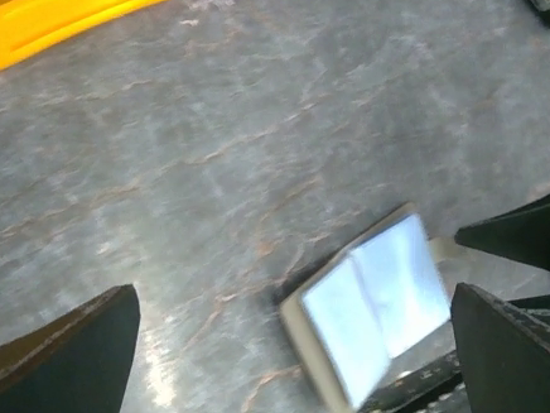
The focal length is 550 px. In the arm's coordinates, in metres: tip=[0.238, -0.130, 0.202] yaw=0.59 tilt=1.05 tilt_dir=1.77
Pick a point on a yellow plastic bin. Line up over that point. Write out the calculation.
Yellow plastic bin: pixel (38, 5)
Where the gripper would land: (108, 272)
Error right in the image ≈ -0.046 m
Error up in the image ≈ 0.125 m
Image right, in the arm's axes = (cos(yaw), sin(yaw)) = (cos(0.59), sin(0.59)) = (0.831, 0.556)
Image up, in the arm's axes = (-sin(yaw), cos(yaw)) = (-0.556, 0.831)
Move = error right · image right + error up · image up = -0.046 · (0.831, 0.556) + 0.125 · (-0.556, 0.831) = (-0.108, 0.078) m
Goal = tip + move = (0.238, -0.130) + (-0.108, 0.078) = (0.130, -0.052) m
Length of the move = √((-0.108)² + 0.078²) = 0.133 m
Lined up before moving (within 0.02 m)? 0.133 ≥ 0.02, so no
